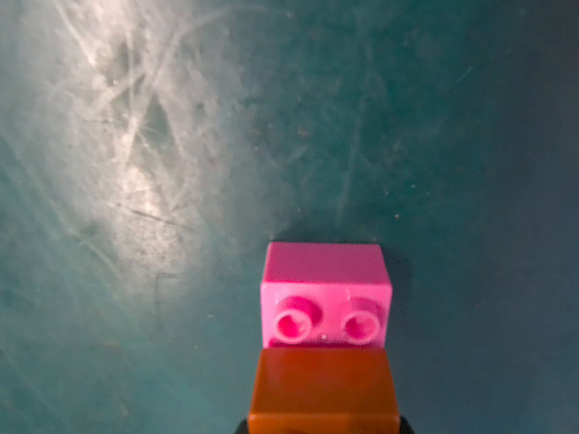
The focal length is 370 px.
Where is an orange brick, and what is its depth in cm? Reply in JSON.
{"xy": [324, 396], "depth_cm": 7.8}
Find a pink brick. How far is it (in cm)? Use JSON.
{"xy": [324, 284], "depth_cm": 8.5}
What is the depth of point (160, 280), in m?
0.109
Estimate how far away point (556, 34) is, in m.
0.082
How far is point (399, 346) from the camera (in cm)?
12.0
